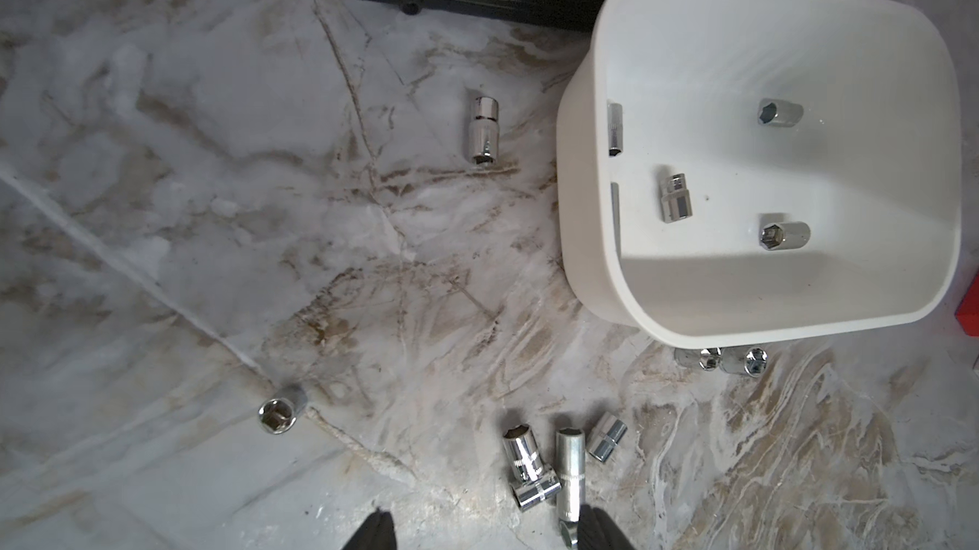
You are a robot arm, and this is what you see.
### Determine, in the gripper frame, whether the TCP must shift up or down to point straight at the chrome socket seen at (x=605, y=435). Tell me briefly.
It's down in the gripper's frame.

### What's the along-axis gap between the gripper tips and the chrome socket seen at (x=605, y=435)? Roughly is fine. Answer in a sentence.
The along-axis distance from the fingertips to the chrome socket seen at (x=605, y=435) works out to 0.10 m.

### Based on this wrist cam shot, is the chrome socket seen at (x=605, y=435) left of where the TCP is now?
No.

